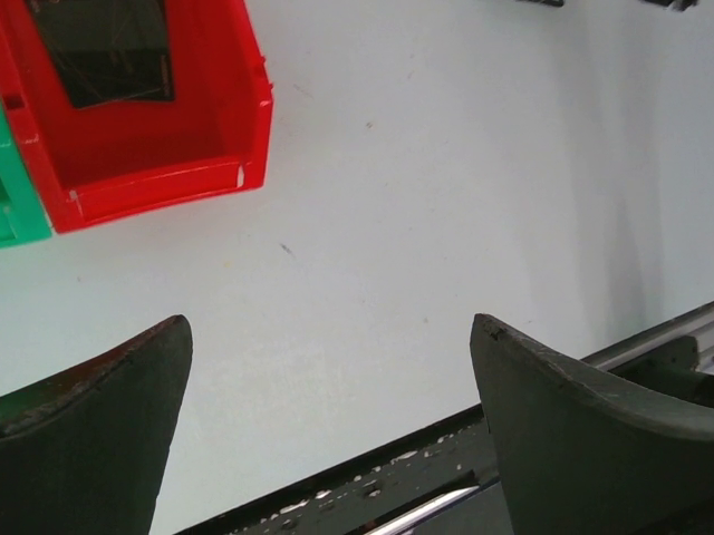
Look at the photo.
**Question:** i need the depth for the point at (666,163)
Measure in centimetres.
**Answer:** 54.7 cm, roughly.

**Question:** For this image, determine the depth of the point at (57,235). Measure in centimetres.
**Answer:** The camera is 27.1 cm from the point at (57,235).

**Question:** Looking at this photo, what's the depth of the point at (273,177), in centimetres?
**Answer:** That's 33.3 cm.

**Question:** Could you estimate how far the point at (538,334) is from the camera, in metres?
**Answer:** The camera is 0.460 m from the point at (538,334).

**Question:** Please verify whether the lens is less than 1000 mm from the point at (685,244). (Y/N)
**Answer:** Y.

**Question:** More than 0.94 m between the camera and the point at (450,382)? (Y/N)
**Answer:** N.

